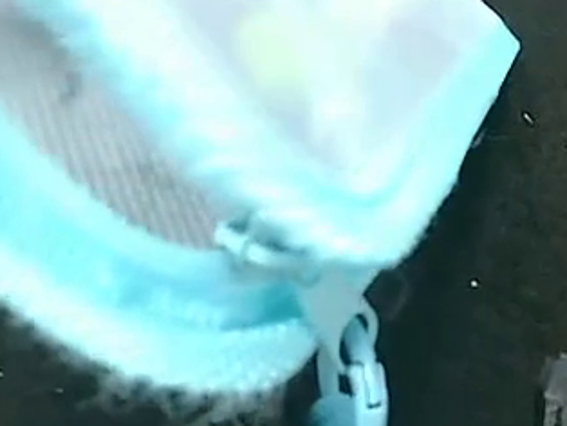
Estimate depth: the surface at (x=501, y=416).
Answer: About 20.1cm from the camera.
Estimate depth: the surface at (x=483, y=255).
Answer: About 22.4cm from the camera.
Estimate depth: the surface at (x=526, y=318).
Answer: About 21.6cm from the camera.
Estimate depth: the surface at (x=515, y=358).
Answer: About 21.0cm from the camera.
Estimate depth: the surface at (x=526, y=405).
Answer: About 20.3cm from the camera.
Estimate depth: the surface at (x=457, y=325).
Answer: About 21.2cm from the camera.
